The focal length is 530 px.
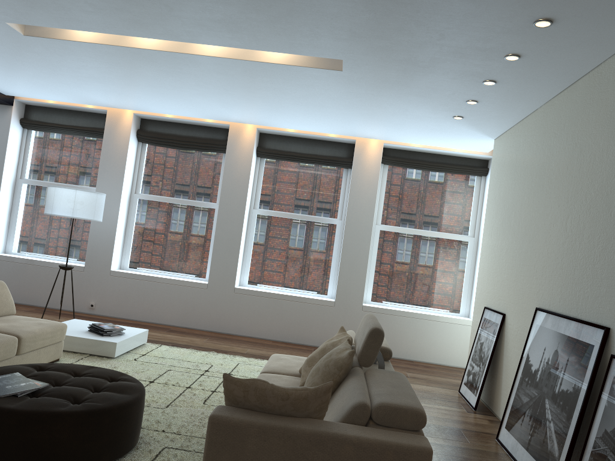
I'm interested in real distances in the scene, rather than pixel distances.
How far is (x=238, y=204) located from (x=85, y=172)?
99.7 inches

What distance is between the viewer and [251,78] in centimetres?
539

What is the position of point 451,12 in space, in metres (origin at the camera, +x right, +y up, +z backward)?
(0.92, 1.40, -3.42)

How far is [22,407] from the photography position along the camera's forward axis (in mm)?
2782

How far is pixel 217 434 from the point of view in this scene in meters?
2.36

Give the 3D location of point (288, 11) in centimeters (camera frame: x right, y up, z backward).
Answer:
(-13, 153, -371)

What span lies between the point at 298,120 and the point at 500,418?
419cm

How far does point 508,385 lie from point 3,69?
6549 mm

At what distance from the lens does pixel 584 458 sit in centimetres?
315

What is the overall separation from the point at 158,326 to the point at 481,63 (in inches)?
215

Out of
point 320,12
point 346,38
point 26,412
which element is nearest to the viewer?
point 26,412

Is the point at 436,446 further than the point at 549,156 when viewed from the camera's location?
No

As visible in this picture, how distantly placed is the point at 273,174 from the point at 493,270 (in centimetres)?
360

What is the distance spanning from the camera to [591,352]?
3.38 m

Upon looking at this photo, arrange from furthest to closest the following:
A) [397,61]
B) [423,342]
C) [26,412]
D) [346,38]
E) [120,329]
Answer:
[423,342]
[120,329]
[397,61]
[346,38]
[26,412]

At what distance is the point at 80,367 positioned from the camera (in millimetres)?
3668

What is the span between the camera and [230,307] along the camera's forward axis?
25.0 ft

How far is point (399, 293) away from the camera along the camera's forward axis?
25.7 feet

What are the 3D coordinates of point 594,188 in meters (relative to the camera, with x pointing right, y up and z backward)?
(2.02, 0.30, -3.74)

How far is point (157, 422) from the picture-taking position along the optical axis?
3748 mm

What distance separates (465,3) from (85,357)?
4.56m

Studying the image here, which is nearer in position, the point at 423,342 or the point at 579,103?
the point at 579,103
